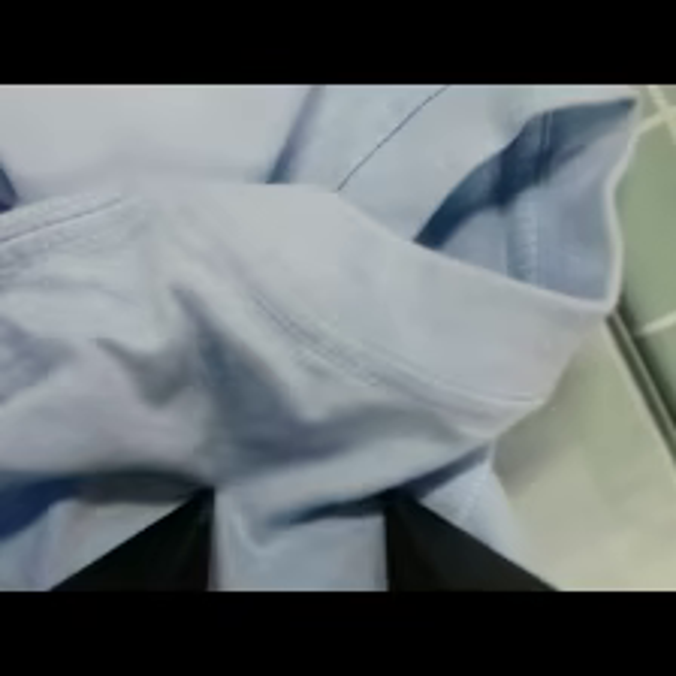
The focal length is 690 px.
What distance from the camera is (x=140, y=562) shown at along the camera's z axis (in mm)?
142

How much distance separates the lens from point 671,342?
0.208 meters

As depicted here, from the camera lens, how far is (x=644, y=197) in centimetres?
20.6

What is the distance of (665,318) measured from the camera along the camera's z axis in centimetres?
20.9

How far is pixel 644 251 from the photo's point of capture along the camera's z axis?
20.7cm

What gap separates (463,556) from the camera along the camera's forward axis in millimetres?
147
